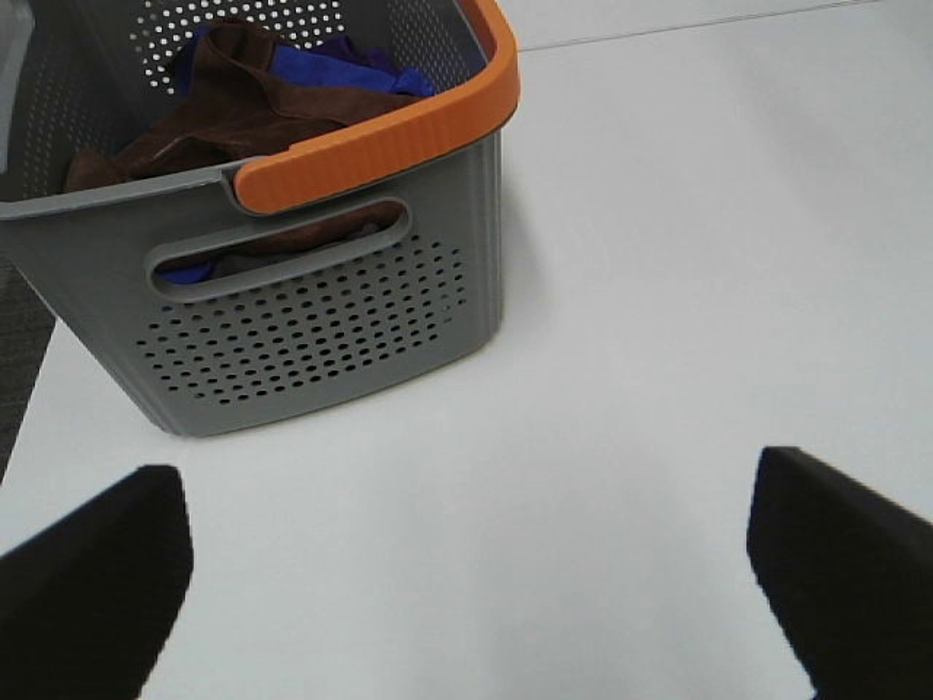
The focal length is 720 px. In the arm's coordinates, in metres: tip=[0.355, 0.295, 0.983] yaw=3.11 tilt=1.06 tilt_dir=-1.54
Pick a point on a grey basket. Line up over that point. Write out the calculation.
Grey basket: pixel (322, 323)
Going straight down, the gripper lands: below the image
Offset right in the image ≈ -0.089 m
Offset up in the image ≈ 0.186 m
Image right, in the arm's axes = (cos(yaw), sin(yaw)) = (cos(3.11), sin(3.11)) = (-1.000, 0.032)
Image up, in the arm's axes = (-sin(yaw), cos(yaw)) = (-0.032, -1.000)
Move = offset right × image right + offset up × image up = -0.089 × (-1.000, 0.032) + 0.186 × (-0.032, -1.000) = (0.083, -0.189) m
Goal = tip + move = (0.355, 0.295) + (0.083, -0.189) = (0.438, 0.106) m
Length of the move = √(0.083² + (-0.189)²) = 0.206 m
Lined up already (within 0.02 m)? 0.206 ≥ 0.02, so no
